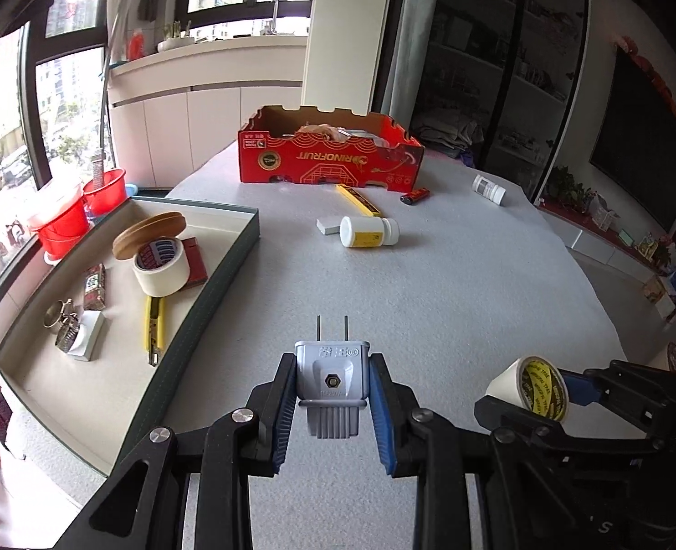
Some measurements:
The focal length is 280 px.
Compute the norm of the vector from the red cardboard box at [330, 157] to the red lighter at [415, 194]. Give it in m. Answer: 0.151 m
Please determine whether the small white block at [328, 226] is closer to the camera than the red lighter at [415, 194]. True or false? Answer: True
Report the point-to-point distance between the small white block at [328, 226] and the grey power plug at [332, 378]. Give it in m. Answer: 0.247 m
